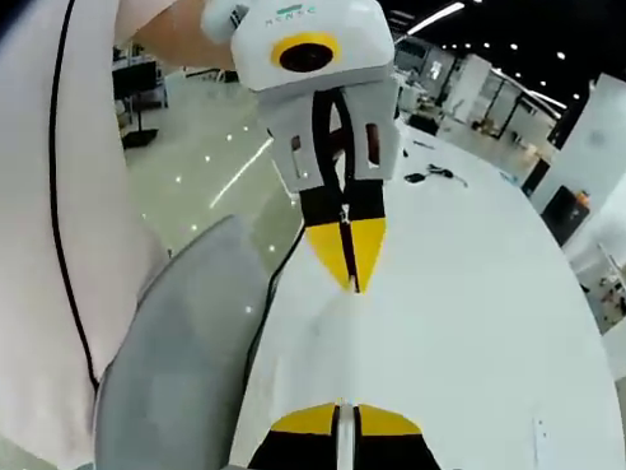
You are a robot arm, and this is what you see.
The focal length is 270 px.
The actual distance between the spot at (145, 341) and the spot at (199, 265) is close to 5.0 in.
The camera sees the spot at (288, 377) at a depth of 14.0 in.
Of the spot at (145, 341) and the spot at (307, 291), the one in front from the camera's view is the spot at (145, 341).
Measured from the camera, the spot at (547, 344) is 18.5 in away.
The Euclidean distance from the spot at (484, 404) to the spot at (307, 291) measures 15.9 in.
Between the spot at (391, 140) and the spot at (484, 404), the nearer to the camera turns out to be the spot at (391, 140).
The direct distance between the spot at (391, 140) and the spot at (288, 377) works out to 13.8 in.
The distance from the camera to the spot at (199, 265) comes out to 13.2 in.
